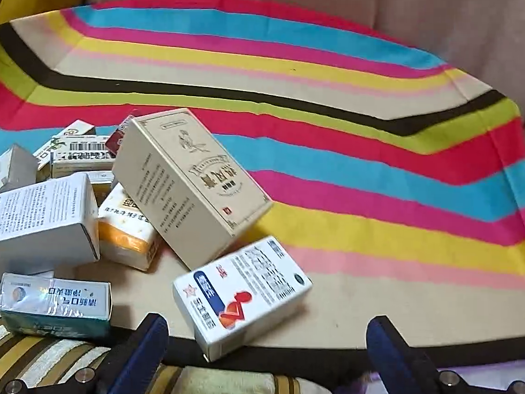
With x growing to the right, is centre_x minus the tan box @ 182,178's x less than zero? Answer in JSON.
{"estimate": "no"}

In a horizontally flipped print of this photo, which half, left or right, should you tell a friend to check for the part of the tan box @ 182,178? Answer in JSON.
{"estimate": "right"}

